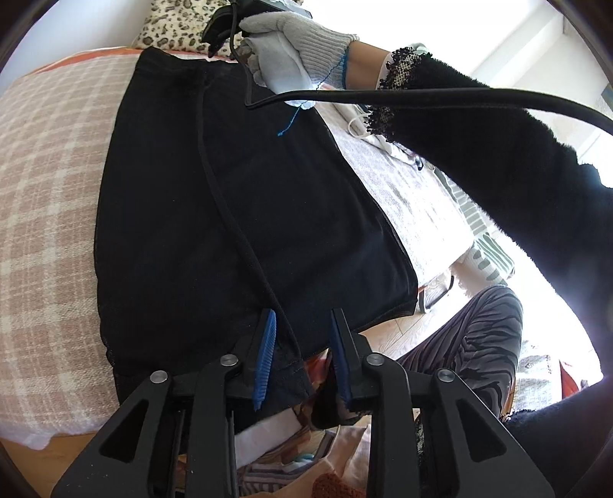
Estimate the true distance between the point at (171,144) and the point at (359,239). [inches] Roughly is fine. Around 8in.
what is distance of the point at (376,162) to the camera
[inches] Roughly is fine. The depth is 15in.
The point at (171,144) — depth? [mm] It's roughly 169mm from the lens.
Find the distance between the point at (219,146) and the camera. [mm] It's 196mm away.
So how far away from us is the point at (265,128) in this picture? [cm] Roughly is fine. 25cm from the camera.
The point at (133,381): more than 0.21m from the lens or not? No
